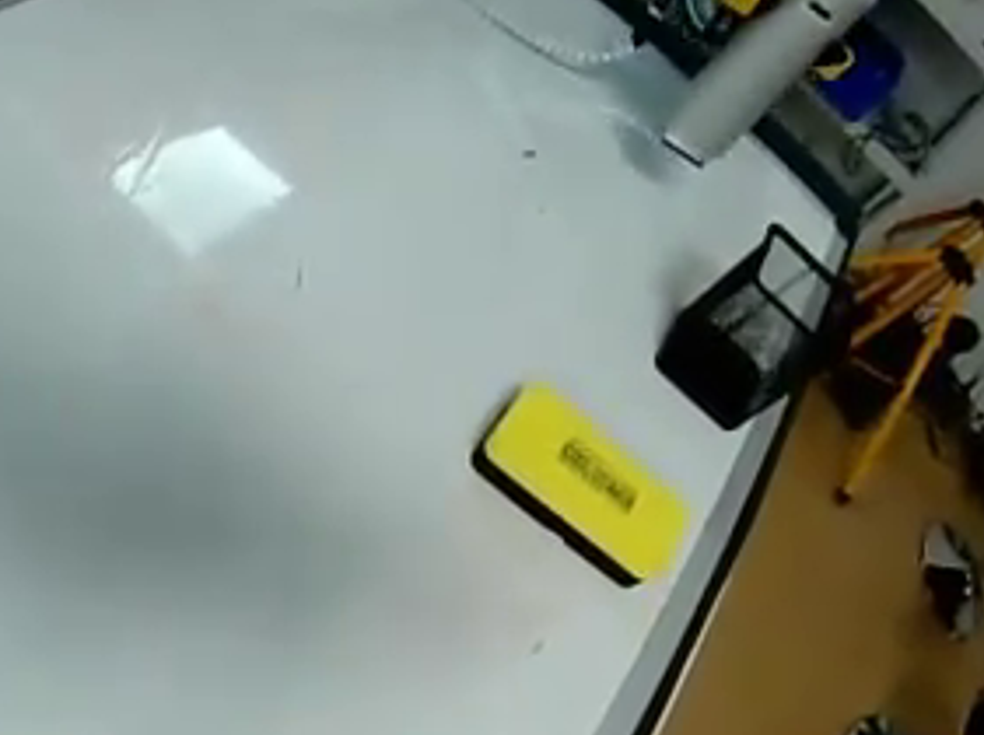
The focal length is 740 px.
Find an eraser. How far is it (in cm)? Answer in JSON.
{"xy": [583, 481], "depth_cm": 35.9}
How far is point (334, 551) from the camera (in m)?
0.308
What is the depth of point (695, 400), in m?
0.463
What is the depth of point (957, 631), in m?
1.878
